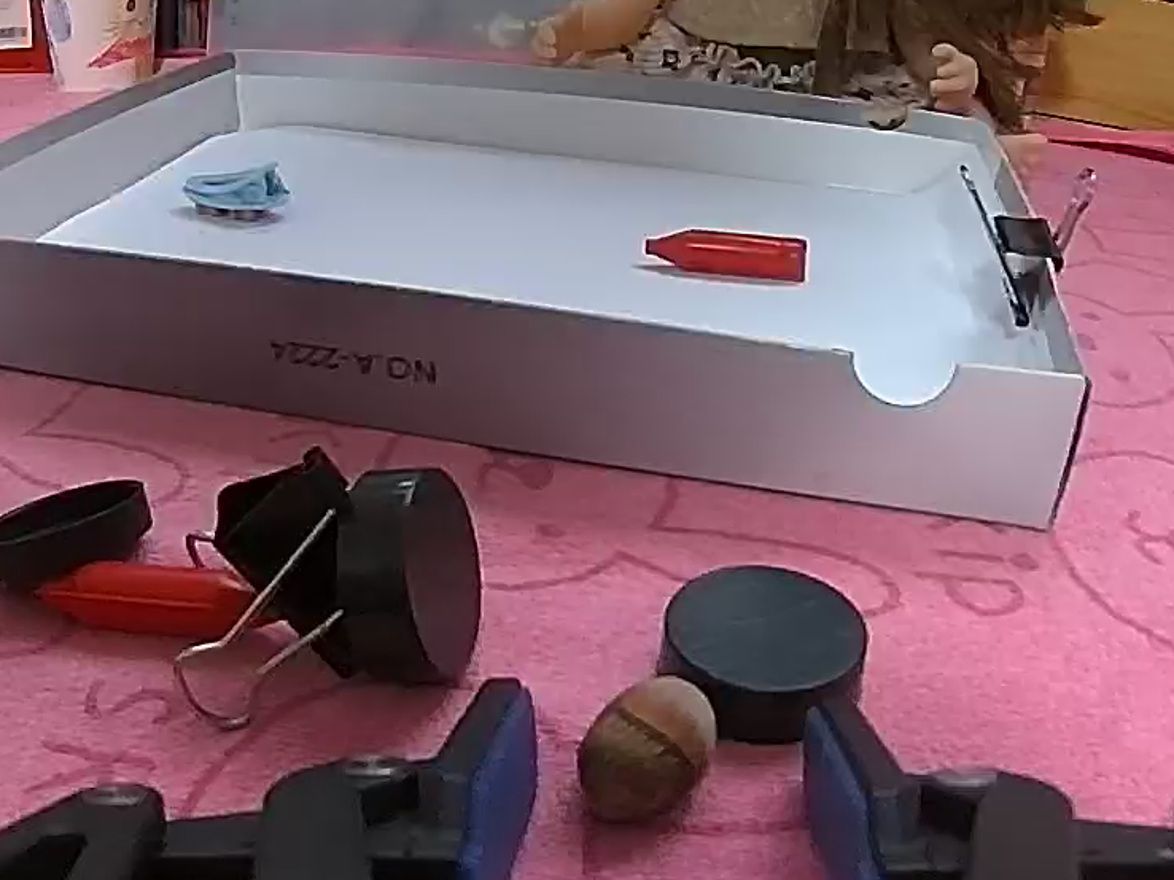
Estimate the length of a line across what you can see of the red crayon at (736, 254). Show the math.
Real size ~ 4.6 cm
Endpoints: (646, 247), (805, 261)
Size in pixels = sqrt((805 - 646)**2 + (261 - 247)**2) = 160 px
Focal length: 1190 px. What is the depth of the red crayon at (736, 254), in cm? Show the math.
Distance = focal length * real size / size in pixels = 1190 * 4.6 / 160 = 34.2 cm
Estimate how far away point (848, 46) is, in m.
0.470
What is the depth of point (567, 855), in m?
0.158
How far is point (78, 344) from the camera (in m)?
0.255
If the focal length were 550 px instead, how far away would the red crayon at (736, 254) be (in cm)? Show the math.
Distance = focal length * real size / size in pixels = 550 * 4.6 / 160 = 15.8 cm
